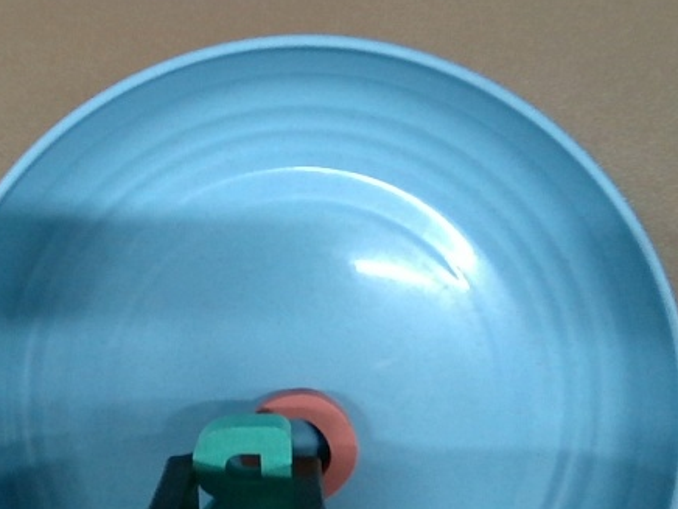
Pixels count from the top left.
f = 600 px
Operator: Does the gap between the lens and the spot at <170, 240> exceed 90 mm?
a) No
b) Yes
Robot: b)
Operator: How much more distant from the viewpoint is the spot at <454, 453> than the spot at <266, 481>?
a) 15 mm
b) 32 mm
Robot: b)
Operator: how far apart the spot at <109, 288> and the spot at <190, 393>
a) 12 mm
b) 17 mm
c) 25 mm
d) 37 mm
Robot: d)
